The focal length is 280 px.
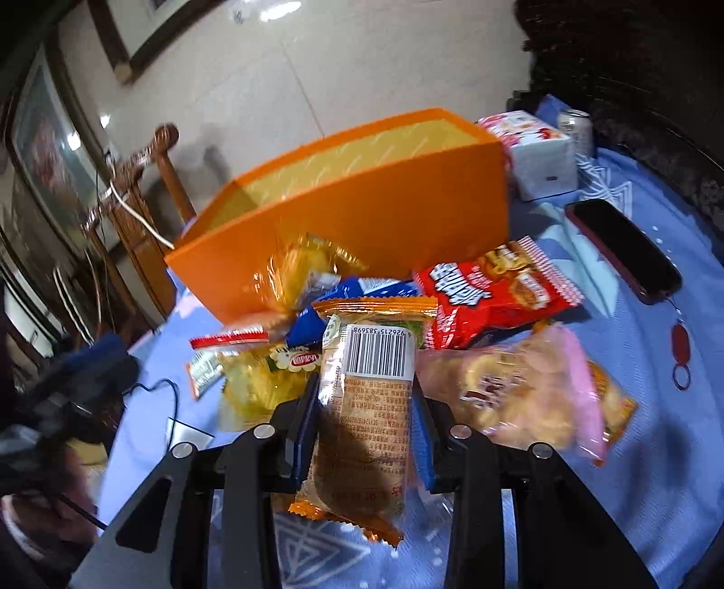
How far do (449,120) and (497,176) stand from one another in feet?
0.557

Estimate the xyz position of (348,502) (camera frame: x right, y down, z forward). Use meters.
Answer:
(-0.006, 0.075, 0.090)

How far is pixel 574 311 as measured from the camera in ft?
0.578

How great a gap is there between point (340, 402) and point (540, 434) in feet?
0.295

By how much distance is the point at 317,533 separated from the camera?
13.7 centimetres

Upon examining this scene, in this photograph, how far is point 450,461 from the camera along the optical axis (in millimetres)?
69

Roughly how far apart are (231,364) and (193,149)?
681 mm

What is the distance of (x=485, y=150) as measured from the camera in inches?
6.58

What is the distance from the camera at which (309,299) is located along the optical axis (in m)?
0.205

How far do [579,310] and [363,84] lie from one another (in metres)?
0.542

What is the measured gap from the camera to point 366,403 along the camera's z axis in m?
0.101

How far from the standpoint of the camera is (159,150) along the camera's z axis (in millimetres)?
409

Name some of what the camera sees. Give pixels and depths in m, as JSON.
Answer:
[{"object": "orange-edged barcode packet", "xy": [366, 407], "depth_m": 0.101}, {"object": "orange box", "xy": [362, 212], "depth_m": 0.209}]

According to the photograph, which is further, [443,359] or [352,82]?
[352,82]

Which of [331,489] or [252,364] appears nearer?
[331,489]

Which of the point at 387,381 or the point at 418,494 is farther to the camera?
the point at 418,494

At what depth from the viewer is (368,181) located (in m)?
0.189

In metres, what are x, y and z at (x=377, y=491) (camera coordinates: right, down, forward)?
(0.005, 0.070, 0.091)
